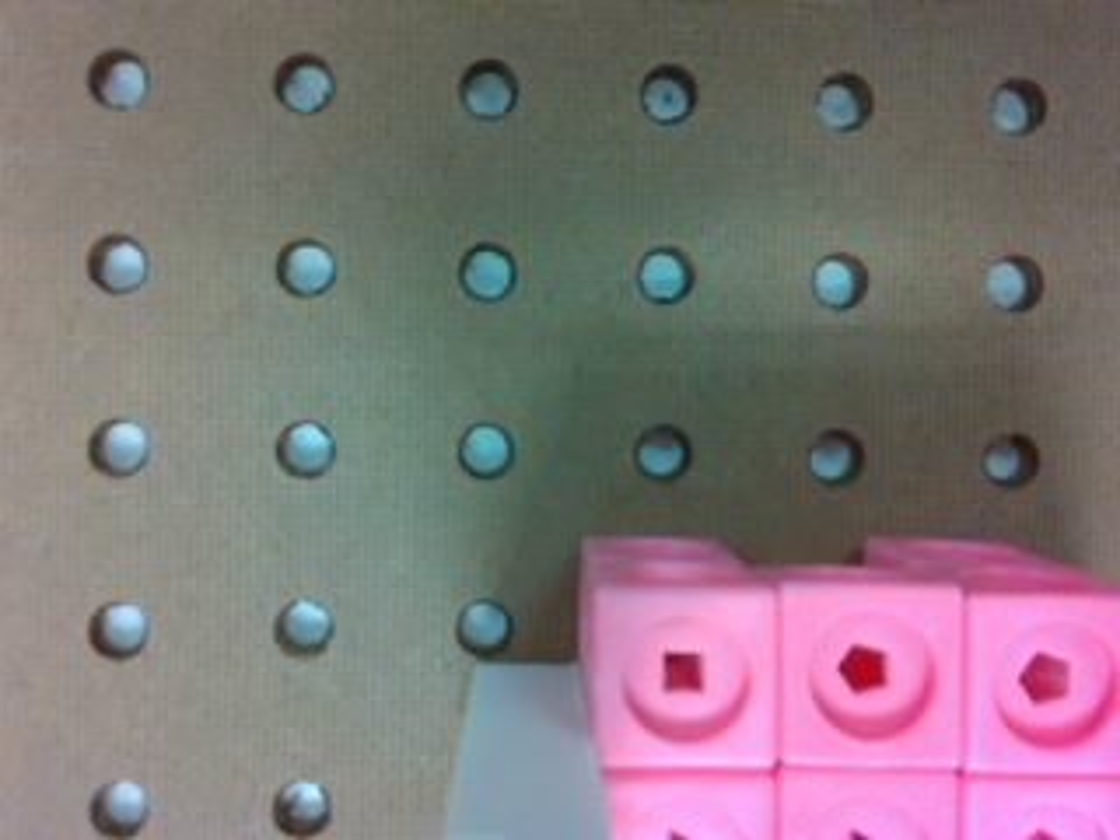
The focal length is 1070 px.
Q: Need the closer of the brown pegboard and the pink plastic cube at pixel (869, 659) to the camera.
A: pink plastic cube
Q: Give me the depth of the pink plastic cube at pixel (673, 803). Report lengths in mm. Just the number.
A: 115
